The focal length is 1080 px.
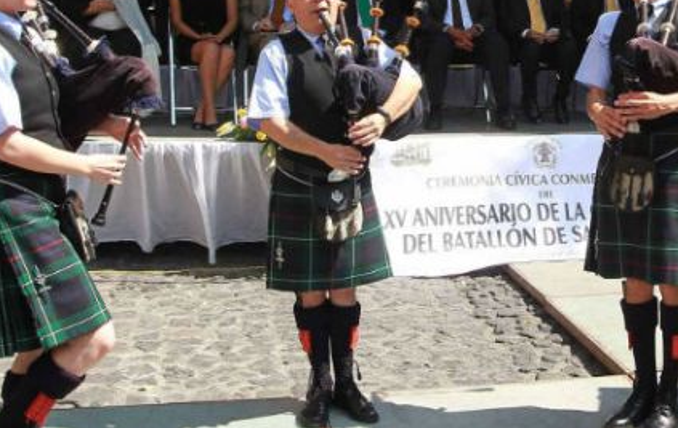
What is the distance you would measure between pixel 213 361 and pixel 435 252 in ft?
5.71

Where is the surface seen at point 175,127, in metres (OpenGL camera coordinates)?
(-1.09, 0.58, -7.23)

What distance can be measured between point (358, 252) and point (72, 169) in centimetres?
111

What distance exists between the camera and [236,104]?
7470 mm

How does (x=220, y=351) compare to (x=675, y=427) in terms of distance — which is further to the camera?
(x=220, y=351)

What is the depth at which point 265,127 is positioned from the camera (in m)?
3.26

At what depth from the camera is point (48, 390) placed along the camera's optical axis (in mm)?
2752

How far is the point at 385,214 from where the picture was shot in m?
5.69

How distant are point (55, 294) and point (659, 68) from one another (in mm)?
1819

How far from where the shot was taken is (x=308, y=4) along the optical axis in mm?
3249

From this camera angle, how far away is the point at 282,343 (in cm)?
458

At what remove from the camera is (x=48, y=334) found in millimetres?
2664

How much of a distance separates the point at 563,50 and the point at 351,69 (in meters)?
5.01

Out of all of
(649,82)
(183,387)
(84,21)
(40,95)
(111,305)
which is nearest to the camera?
(40,95)

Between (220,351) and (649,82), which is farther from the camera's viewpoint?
(220,351)

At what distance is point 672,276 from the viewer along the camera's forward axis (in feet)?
10.9

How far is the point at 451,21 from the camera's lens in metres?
7.68

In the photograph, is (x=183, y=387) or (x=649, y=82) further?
(x=183, y=387)

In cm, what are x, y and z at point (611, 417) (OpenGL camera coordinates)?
(89, -66, -355)

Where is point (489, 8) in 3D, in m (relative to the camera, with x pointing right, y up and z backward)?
(1.08, 1.48, -7.75)

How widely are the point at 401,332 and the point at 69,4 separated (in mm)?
3832

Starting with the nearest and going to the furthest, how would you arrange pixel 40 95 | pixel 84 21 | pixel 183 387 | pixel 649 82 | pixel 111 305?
pixel 40 95, pixel 649 82, pixel 183 387, pixel 111 305, pixel 84 21

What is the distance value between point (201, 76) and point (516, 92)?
305 cm
